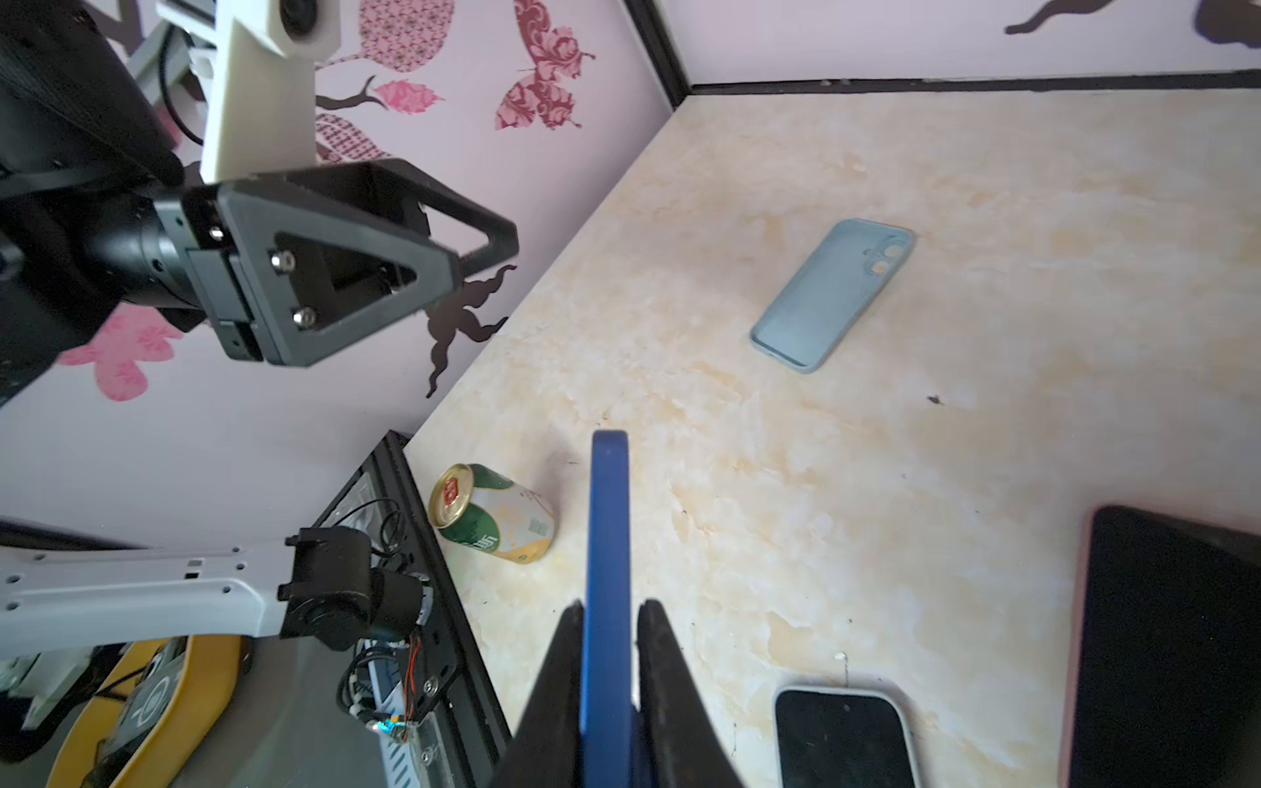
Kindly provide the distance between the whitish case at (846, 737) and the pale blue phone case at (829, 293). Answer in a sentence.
Taking depth into account, the whitish case at (846, 737) and the pale blue phone case at (829, 293) are 12.4 inches apart.
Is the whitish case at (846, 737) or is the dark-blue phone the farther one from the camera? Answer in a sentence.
Of the whitish case at (846, 737) and the dark-blue phone, the more remote from the camera is the whitish case.
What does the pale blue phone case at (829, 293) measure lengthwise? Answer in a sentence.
A ruler laid along the pale blue phone case at (829, 293) would read about 6.1 inches.
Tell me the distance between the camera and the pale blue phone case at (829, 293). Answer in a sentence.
In camera coordinates, the pale blue phone case at (829, 293) has a depth of 16.0 inches.
